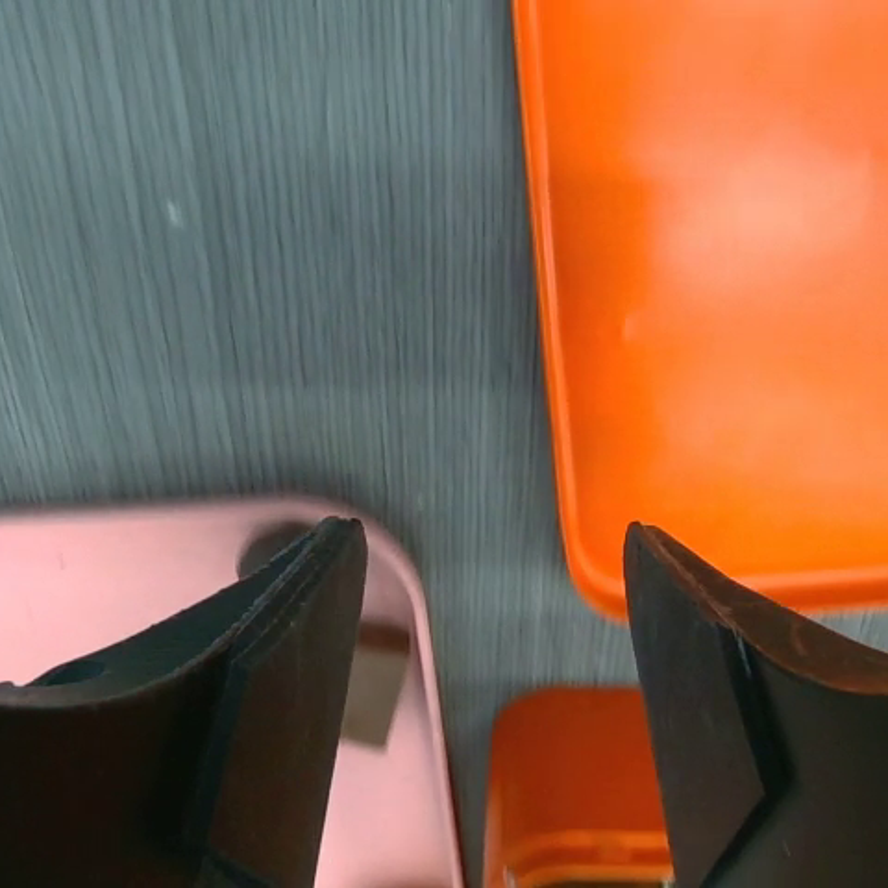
Would panning the wrist camera slightly left bring the orange lid @ (816, 211) nearer the image centre?
No.
Say the pink tray @ (23, 592) is blown rightward. Does it drift toward the middle or the edge of the image?
The middle.
To set a sponge in the opposite half of the image from the orange lid @ (816, 211), should the robot put it in the left or right half?
Left.
